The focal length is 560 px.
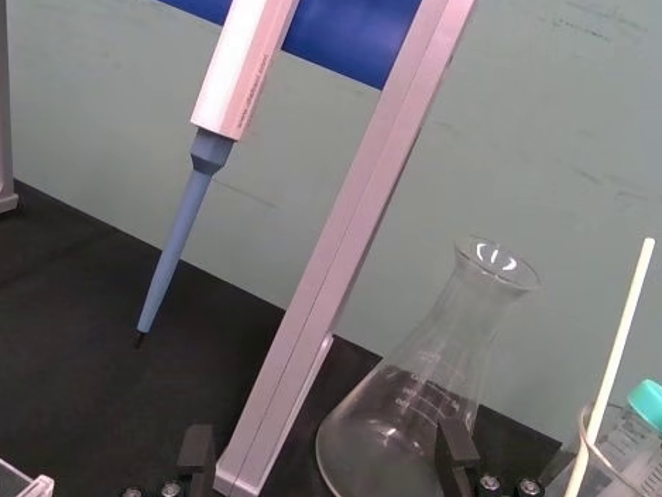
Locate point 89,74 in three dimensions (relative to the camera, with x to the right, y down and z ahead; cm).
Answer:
(-32.7, -23.6, 72.7)

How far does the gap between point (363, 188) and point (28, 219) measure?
1.035 ft

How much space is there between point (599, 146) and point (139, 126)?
0.56m

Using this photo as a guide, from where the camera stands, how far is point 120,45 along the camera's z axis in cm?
70.2

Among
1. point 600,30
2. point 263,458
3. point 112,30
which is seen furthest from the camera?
point 112,30

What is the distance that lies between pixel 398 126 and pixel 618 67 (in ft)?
1.40

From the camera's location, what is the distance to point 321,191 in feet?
2.27

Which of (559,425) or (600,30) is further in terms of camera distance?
(559,425)

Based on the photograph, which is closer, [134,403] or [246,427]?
[246,427]

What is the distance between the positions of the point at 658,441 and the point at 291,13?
25.4cm

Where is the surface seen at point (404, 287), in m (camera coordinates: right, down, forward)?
(0.090, 0.048, 0.699)

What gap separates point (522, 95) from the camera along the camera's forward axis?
0.59 metres

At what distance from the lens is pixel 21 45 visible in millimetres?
741

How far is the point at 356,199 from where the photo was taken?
24.8 centimetres

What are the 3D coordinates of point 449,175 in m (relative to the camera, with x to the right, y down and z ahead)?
(0.133, -0.082, 0.641)

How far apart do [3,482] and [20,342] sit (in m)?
0.17

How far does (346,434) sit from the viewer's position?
297 mm

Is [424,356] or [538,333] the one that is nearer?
[424,356]

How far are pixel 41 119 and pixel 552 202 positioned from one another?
0.69 m

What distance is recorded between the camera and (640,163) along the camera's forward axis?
1.920ft

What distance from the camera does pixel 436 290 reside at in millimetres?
687

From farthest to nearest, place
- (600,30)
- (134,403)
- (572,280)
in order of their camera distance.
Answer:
(572,280) → (600,30) → (134,403)

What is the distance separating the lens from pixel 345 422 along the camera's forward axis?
30.1 cm
